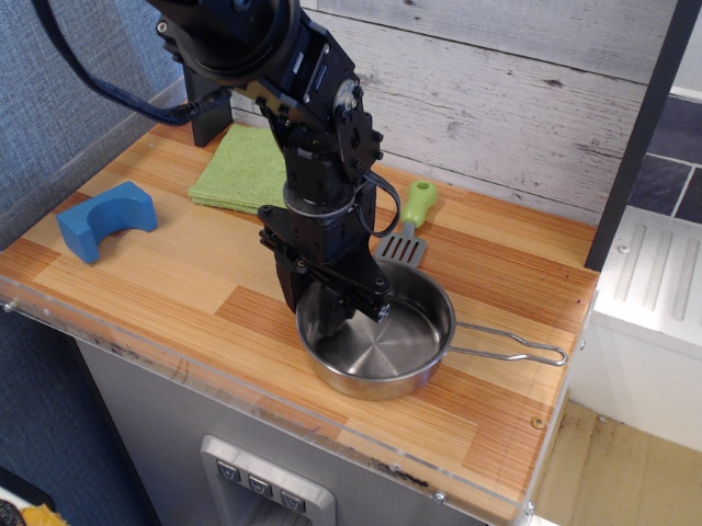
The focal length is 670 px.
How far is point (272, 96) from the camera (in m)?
0.279
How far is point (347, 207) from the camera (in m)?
0.359
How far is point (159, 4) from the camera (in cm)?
21.6
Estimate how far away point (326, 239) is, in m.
0.372
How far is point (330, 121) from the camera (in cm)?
30.6
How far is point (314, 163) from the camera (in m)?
0.337
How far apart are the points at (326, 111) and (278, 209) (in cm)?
13.4
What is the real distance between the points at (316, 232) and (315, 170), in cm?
4.4
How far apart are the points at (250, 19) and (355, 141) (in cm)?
13.4
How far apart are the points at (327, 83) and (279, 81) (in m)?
0.030
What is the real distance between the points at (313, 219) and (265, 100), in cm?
8.2
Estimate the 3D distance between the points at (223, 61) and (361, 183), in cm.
15.0
